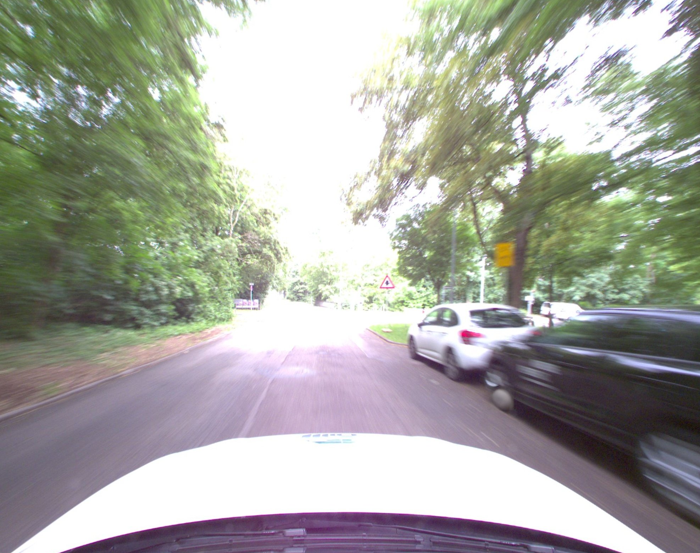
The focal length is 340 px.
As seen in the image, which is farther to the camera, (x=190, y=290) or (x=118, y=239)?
(x=190, y=290)

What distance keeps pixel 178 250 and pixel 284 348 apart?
759 cm

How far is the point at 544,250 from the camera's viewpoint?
20227 millimetres

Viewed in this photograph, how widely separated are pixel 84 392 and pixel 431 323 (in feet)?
23.2

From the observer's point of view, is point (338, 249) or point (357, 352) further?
point (338, 249)

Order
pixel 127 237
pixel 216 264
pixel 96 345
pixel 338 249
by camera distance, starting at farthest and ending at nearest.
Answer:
pixel 338 249 → pixel 216 264 → pixel 127 237 → pixel 96 345

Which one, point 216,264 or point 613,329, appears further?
point 216,264

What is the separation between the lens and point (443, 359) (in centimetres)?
729

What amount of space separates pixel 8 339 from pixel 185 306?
350 inches

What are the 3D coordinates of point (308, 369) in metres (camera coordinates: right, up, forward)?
(-0.96, -2.04, 7.47)

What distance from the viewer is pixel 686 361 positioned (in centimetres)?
262

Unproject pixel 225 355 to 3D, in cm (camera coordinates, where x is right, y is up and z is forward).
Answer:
(-359, -223, 945)

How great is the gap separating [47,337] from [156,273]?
618cm

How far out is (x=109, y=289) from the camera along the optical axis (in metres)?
10.9

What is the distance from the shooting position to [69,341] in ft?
26.7

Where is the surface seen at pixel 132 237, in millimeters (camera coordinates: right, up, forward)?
(-8052, 1401, 12211)

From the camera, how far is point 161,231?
11.4 meters

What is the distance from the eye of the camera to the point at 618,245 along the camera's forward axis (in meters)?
25.4

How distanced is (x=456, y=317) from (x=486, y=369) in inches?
67.9

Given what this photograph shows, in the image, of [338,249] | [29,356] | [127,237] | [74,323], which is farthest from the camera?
[338,249]

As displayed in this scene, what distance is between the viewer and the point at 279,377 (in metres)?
6.61

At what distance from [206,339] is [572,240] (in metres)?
19.6

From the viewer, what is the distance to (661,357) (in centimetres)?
293
